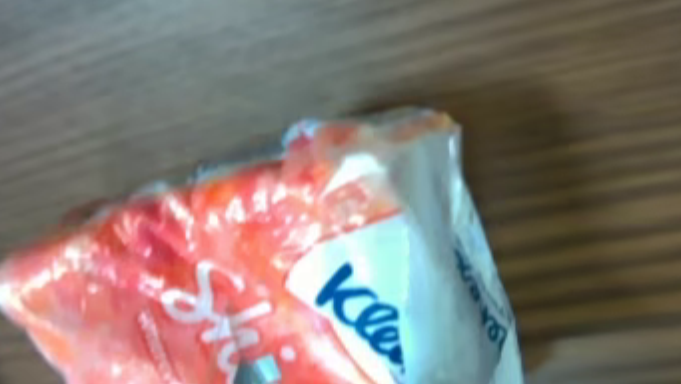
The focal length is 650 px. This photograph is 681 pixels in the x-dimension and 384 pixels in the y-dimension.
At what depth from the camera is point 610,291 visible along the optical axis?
9.6cm

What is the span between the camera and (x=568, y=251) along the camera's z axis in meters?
0.096

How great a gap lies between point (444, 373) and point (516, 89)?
4.1 centimetres

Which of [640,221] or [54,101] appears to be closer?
[640,221]

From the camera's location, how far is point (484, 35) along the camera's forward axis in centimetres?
8.9

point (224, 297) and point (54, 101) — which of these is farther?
point (54, 101)

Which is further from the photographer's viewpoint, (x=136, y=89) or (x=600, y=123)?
(x=136, y=89)

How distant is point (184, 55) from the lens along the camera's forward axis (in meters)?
0.109

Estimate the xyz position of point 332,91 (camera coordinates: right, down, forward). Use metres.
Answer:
(-0.001, -0.016, 0.101)

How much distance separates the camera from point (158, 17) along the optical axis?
10.8 cm

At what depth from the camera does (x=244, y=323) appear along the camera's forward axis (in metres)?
0.094

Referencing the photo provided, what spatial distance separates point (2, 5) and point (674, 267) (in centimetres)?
11.8

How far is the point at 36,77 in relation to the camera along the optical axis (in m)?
0.122

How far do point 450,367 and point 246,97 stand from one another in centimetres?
5.5

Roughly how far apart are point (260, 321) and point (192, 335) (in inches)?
0.49

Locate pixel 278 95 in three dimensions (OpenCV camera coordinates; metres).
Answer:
(-0.009, -0.015, 0.105)

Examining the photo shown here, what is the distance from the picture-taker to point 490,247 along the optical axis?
0.329ft

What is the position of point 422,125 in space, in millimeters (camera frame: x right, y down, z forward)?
(11, -9, 88)

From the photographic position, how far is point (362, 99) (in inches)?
3.93

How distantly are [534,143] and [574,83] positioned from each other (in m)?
0.010

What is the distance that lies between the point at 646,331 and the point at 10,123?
118 mm
